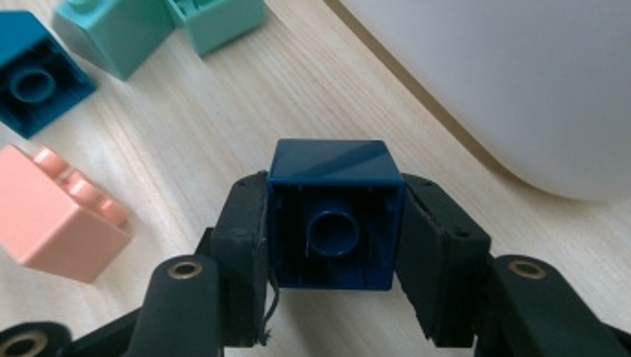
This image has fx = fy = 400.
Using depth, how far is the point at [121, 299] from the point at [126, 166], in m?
roughly 0.046 metres
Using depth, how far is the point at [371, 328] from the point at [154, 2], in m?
roughly 0.136 metres
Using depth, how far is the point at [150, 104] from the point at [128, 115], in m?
roughly 0.009 metres
